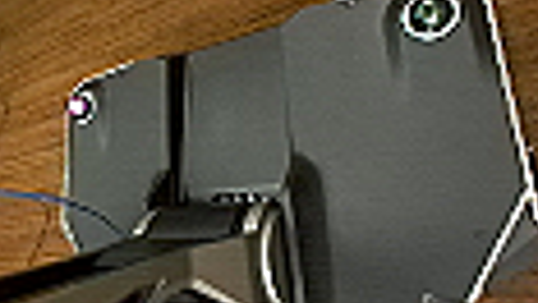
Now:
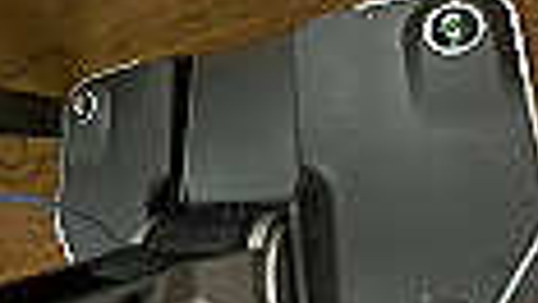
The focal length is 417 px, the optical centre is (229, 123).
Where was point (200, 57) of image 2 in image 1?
[192, 54]
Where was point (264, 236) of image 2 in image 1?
[259, 217]
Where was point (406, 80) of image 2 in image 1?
[388, 67]
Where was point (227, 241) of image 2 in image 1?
[223, 226]
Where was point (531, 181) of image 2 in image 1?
[508, 159]
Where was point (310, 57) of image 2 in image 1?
[296, 49]
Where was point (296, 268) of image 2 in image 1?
[289, 251]
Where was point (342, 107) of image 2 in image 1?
[328, 96]
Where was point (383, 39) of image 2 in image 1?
[365, 28]
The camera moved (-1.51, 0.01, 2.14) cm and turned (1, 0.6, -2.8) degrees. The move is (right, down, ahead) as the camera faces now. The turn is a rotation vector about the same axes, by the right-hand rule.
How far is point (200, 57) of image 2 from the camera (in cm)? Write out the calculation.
In image 1: (192, 54)
Lens distortion: small
Without the rotation = (192, 54) rotated by (-1, -0.6, 2.8) degrees = (191, 60)
Shift in x = 191 - 200 = -9 px, too small to triangulate
Depth by eye: about 65.9 cm
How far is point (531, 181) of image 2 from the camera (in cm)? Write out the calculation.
In image 1: (508, 159)
Lens distortion: small
Without the rotation = (508, 159) rotated by (-1, -0.6, 2.8) degrees = (500, 179)
Shift in x = 500 - 531 = -31 px
Pixels from centre = 500 - 229 = 271 px
Depth = (focal length * move right - pixels from centre * move ahead) / shift = (417 * (-1.51) - 271 * 2.14) / (-31) = (-629.67 - 579.94) / (-31) = -1209.61 / (-31) = 39.0 cm
